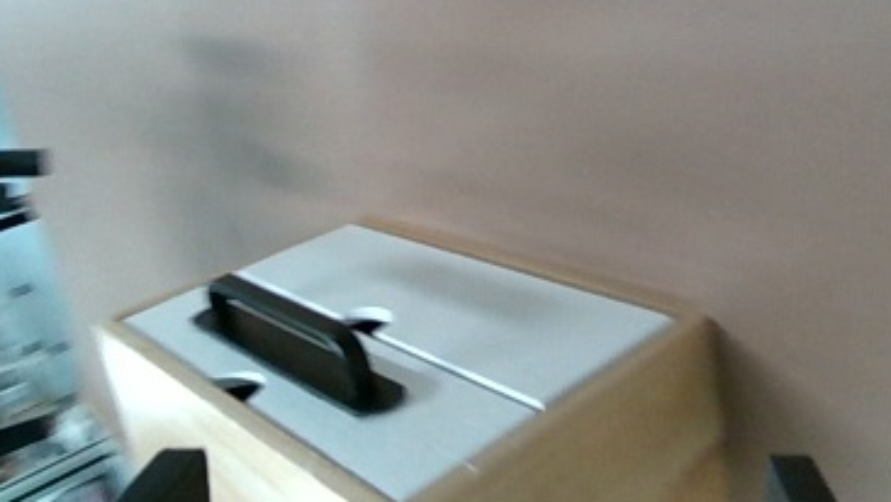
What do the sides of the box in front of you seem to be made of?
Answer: Light-coloured wood
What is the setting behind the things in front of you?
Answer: There is a plain, pinkish-beige surface behind them, with some blurry clutter off to the left.
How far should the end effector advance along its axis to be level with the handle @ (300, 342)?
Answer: Approx. 31.8cm
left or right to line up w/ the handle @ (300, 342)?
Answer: Left
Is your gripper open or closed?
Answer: Your gripper is open, with its two dark fingertips far apart.
